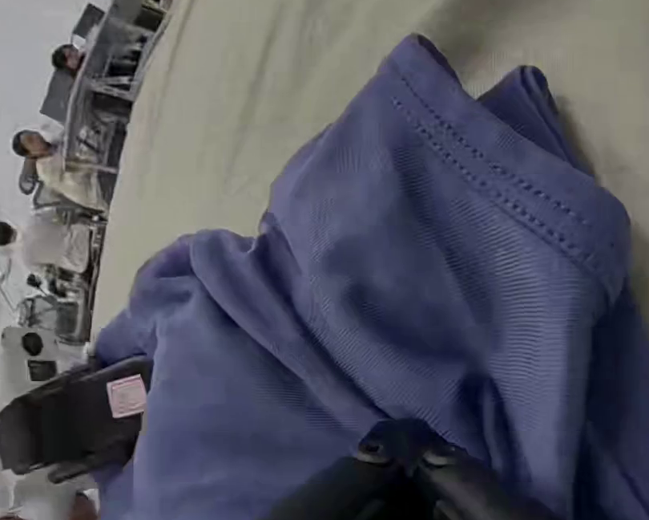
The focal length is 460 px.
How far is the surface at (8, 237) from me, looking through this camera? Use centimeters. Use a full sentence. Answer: The surface at (8, 237) has a depth from the camera of 322.1cm.
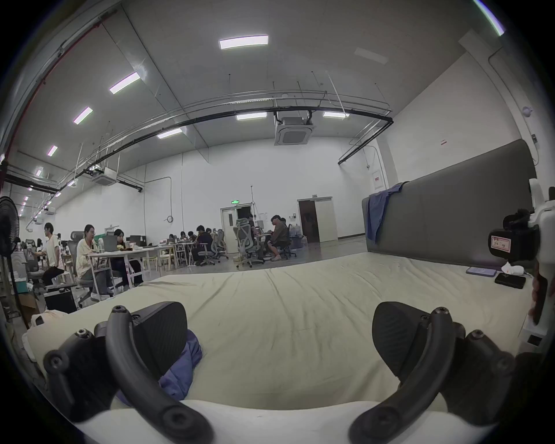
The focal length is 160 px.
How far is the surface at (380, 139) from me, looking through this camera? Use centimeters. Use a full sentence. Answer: The surface at (380, 139) has a depth from the camera of 656.3cm.
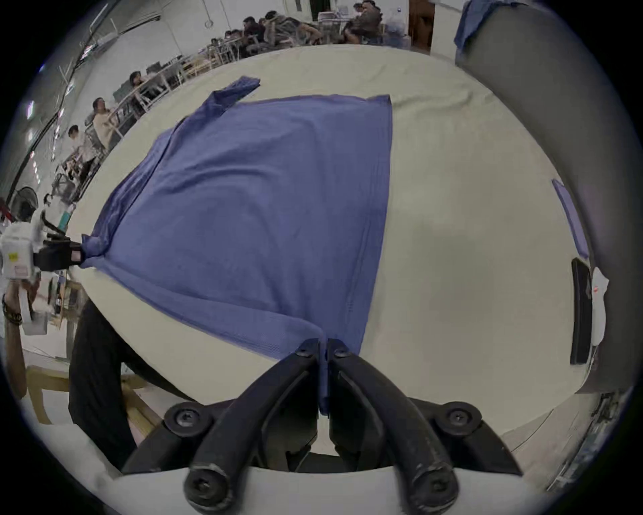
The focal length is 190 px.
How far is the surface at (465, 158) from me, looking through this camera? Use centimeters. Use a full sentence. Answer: The surface at (465, 158) has a depth from the camera of 19.2cm.
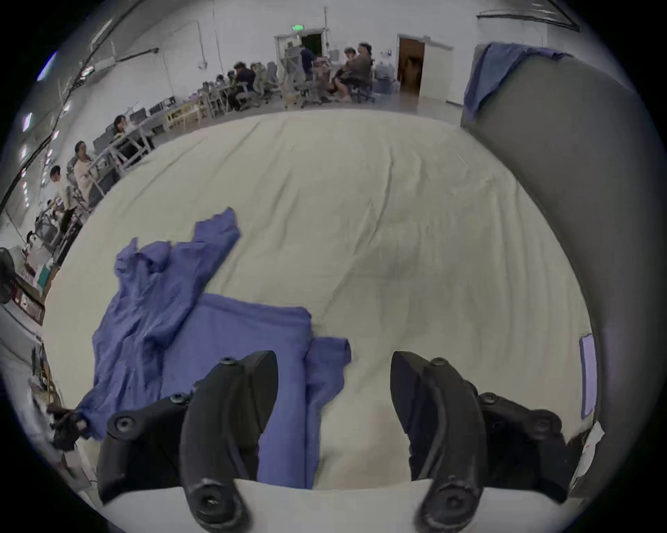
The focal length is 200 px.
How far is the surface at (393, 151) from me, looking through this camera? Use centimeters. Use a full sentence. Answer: The surface at (393, 151) has a depth from the camera of 44.5cm.
